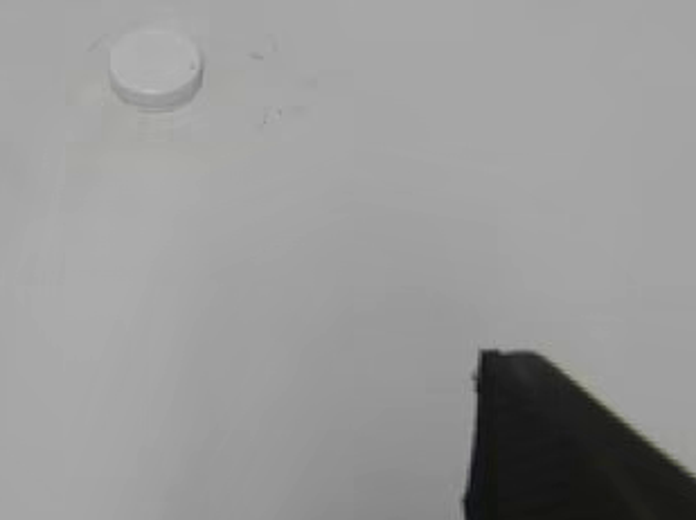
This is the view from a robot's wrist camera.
<question>Does a 90 millimeters opening suffice to grasp the white cap near 156,64 across its width?</question>
<answer>yes</answer>
<question>Estimate how far from the lens the white cap near 156,64 is. Give it in mm.</question>
<answer>about 466 millimeters</answer>
